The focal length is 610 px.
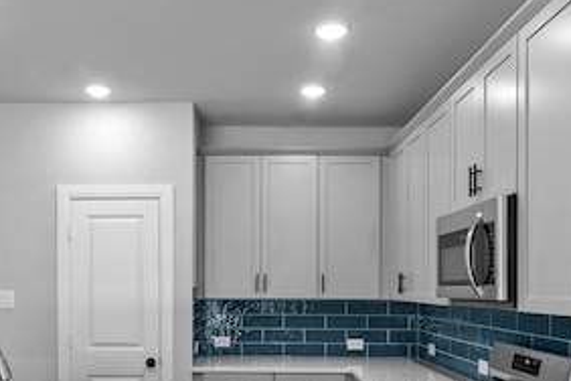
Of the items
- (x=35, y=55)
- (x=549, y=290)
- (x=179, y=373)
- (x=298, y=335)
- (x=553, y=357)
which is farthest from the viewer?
(x=298, y=335)

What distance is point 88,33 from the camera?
2.96 metres

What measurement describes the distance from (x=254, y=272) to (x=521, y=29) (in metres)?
2.54

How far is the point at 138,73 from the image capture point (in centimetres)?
349

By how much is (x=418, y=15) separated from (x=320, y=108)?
55.1 inches

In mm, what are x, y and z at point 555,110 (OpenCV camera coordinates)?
(847, -239, 2048)

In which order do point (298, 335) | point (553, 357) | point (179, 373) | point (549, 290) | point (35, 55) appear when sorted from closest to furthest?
point (549, 290) < point (553, 357) < point (35, 55) < point (179, 373) < point (298, 335)

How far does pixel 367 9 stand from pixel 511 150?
0.90m

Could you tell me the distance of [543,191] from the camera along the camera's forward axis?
6.89ft

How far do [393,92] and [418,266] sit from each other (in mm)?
1108

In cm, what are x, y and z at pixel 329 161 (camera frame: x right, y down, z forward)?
(30, -19, 452)

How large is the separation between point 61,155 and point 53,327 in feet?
3.72

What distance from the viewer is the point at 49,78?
354 cm

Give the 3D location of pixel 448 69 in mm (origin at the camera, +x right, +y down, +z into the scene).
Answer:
(889, -644, 3576)

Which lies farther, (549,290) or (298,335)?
(298,335)

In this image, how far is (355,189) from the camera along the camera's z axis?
449 cm

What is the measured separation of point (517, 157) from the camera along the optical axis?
231 cm

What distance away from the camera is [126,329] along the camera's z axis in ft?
12.5

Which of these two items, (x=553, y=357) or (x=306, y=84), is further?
(x=306, y=84)

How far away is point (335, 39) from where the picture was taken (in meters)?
3.09

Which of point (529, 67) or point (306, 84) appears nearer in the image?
point (529, 67)

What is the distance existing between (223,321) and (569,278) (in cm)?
308

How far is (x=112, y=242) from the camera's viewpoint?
3.87 meters
